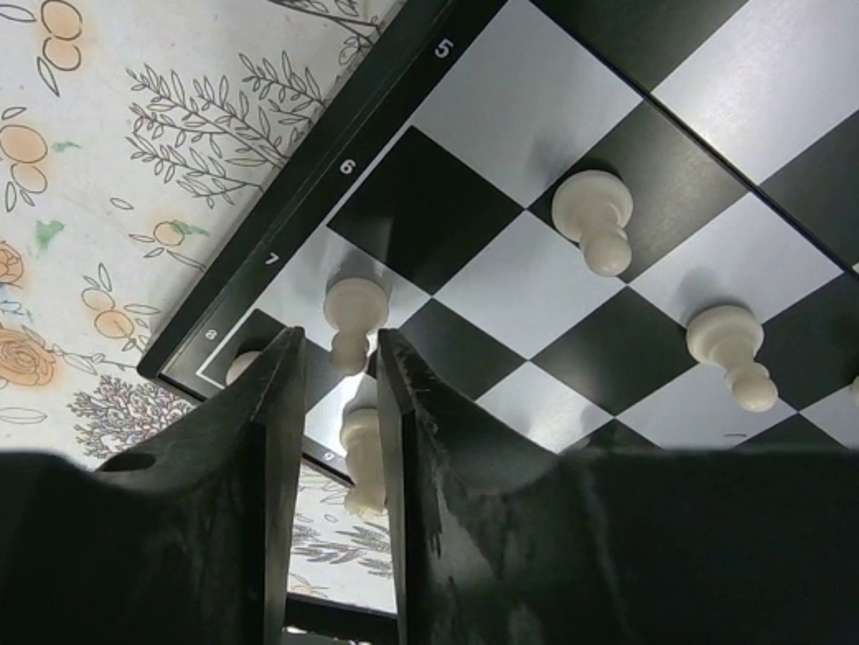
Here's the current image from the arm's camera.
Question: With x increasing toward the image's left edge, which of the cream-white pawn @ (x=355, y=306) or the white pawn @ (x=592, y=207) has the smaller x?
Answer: the white pawn

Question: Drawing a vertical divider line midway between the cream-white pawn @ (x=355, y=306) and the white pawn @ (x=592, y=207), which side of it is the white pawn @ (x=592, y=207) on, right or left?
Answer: right

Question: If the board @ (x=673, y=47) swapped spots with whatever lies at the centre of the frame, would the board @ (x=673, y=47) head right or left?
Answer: left

